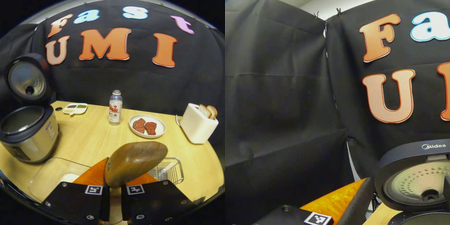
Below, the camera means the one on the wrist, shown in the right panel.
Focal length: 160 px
<question>dist the cooker lid @ (432, 146) to the point at (335, 14)?
1: 54.0 in
2: 17.3 in
3: 95.2 in
4: 30.6 in</question>
<answer>1</answer>
<question>Tell me which of the point at (335, 118) and the cooker lid @ (432, 146) sits nearer to the lens.
1: the cooker lid @ (432, 146)
2: the point at (335, 118)</question>
<answer>1</answer>
<question>Estimate, in the real 3D scene, the distance from the point at (343, 221) to the point at (404, 174).
1: 13.7 in
2: 6.3 in
3: 9.3 in</question>
<answer>3</answer>
<question>Could you work out the distance between the point at (335, 104) and the point at (335, 118)?
1: 4.4 in
2: 7.1 in
3: 19.0 in
4: 11.7 in</question>
<answer>1</answer>
<question>What's the depth to the point at (335, 104)?
1: 42.8 in
2: 63.5 in
3: 19.4 in
4: 28.8 in</question>
<answer>1</answer>
<question>I want to know how far the point at (335, 14) is from the camera.
1: 20.1 in
2: 9.4 in
3: 92.0 in
4: 43.0 in</question>
<answer>4</answer>
<question>how far behind the point at (343, 221), depth-wise, is the point at (404, 174)?
1: 2.0 in
2: 1.0 in
3: 7.3 in
4: 3.8 in</question>
<answer>3</answer>
